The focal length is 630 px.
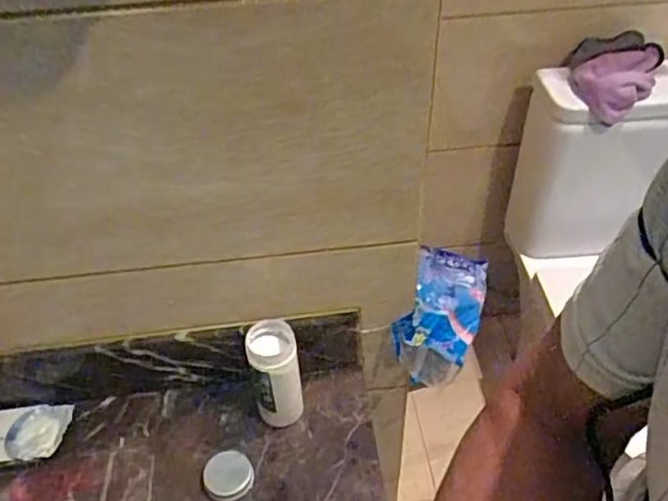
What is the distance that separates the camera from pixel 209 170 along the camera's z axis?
649 millimetres

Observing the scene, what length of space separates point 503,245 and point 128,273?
1.118 meters

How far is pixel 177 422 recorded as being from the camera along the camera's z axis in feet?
2.684

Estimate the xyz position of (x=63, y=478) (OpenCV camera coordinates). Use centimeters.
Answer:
(-32.8, 27.6, 76.7)

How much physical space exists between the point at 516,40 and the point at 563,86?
12.7cm

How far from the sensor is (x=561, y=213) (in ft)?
4.525

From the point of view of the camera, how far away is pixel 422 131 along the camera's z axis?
0.670 m

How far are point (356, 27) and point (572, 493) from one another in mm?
410

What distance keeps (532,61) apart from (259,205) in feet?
2.726

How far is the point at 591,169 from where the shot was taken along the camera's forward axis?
135.0cm

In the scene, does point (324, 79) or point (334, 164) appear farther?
point (334, 164)

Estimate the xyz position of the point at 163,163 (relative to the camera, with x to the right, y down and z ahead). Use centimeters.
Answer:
(-17.1, -8.7, 63.7)

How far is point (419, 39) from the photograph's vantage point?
605 millimetres

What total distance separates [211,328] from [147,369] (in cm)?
11.0

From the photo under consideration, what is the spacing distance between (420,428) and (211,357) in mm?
821

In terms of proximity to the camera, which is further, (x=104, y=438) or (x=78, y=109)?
(x=104, y=438)

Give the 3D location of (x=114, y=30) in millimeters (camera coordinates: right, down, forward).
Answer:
(-184, -185, 533)

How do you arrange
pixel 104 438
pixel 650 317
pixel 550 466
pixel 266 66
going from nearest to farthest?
pixel 650 317 < pixel 550 466 < pixel 266 66 < pixel 104 438

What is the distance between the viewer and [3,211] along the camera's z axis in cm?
65.7

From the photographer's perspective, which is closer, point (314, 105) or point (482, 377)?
point (314, 105)

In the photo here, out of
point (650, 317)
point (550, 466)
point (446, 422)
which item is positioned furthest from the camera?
point (446, 422)

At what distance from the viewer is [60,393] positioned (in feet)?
2.734

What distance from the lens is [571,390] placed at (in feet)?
1.351
